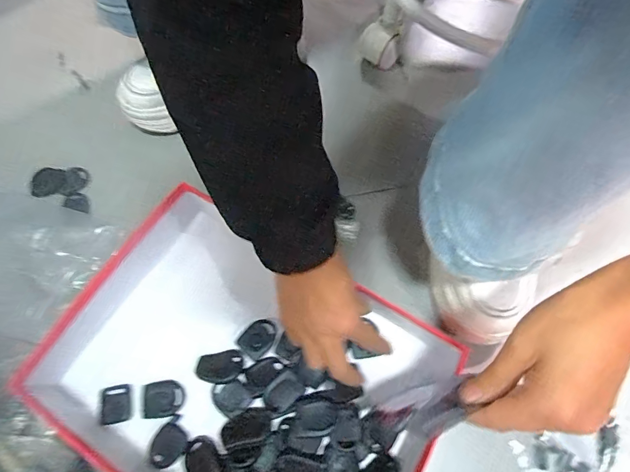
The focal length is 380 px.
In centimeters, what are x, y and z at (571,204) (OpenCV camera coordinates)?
(13.2, -1.6, 19.8)

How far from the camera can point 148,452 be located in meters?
0.351

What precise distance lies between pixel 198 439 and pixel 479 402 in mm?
255

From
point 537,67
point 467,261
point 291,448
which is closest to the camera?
point 537,67

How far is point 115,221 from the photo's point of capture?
0.457 meters

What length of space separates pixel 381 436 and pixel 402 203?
0.247m

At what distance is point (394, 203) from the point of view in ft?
1.479

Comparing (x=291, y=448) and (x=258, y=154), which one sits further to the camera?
(x=291, y=448)

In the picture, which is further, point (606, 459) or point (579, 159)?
point (606, 459)

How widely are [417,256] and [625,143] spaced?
0.272 m

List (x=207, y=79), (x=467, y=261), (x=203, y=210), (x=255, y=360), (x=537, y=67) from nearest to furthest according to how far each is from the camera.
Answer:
(x=537, y=67)
(x=207, y=79)
(x=467, y=261)
(x=255, y=360)
(x=203, y=210)

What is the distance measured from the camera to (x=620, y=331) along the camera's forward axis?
0.678 ft

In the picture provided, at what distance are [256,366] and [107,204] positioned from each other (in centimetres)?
27.1

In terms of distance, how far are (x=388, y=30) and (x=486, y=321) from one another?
0.381 metres

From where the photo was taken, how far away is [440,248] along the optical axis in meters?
0.289

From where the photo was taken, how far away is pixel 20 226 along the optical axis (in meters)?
0.446

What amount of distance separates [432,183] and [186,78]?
0.195 metres

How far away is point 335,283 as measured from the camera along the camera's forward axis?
309 mm

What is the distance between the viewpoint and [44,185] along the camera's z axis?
460 millimetres

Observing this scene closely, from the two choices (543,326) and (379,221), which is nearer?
(543,326)

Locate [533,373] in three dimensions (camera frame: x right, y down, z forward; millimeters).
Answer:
(125, 79, 219)

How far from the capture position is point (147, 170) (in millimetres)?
483

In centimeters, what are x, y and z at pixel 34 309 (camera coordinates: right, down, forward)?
(-28.6, 7.6, 39.2)
